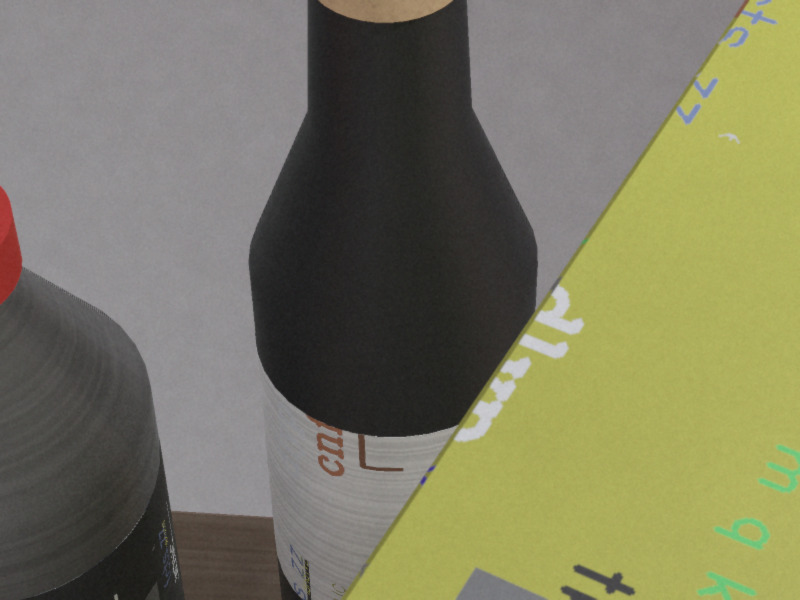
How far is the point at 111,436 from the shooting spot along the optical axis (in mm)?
419

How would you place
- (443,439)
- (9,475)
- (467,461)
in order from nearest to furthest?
(467,461) < (9,475) < (443,439)

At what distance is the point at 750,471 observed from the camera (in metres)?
0.218

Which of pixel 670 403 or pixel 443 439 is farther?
pixel 443 439

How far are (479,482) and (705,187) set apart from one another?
0.050 m

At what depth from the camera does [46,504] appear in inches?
16.14

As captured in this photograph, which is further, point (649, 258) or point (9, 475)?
point (9, 475)

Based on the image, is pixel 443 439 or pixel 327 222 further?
pixel 443 439

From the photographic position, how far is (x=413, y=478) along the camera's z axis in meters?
0.451

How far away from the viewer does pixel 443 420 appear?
0.439 meters

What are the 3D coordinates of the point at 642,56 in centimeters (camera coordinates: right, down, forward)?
(21.3, -21.4, 187.4)

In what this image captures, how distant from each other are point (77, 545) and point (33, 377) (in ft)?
0.121

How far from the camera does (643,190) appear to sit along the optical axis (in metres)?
0.245

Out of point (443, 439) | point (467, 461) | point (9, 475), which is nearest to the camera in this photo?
point (467, 461)

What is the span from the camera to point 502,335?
431 millimetres

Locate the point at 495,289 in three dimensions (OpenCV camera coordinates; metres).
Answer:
(0.019, -0.002, 0.425)

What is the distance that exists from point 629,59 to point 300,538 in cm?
143.2

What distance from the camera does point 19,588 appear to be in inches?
16.53

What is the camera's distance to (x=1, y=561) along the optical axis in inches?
16.22

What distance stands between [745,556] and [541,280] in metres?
1.491

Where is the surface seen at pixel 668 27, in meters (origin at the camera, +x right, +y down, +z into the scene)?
(0.239, -0.242, 1.899)

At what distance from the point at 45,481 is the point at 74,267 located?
4.338 ft
